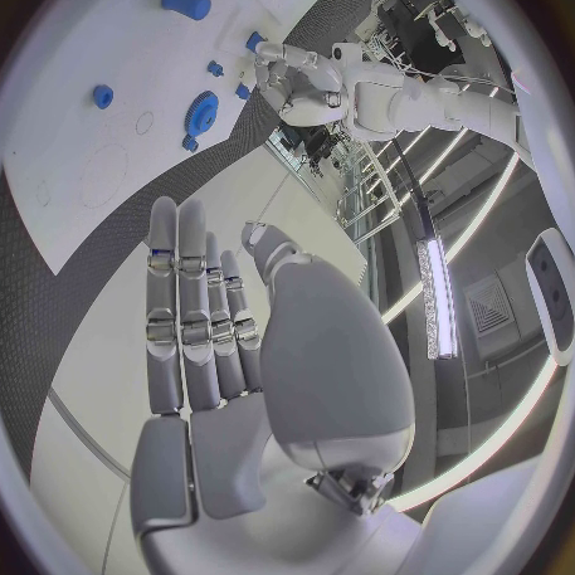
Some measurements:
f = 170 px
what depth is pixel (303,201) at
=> around 51 in
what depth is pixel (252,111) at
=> around 14 in
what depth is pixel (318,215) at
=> around 52 in
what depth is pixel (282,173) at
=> around 51 in
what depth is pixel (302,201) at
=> around 51 in
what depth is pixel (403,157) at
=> around 23 in
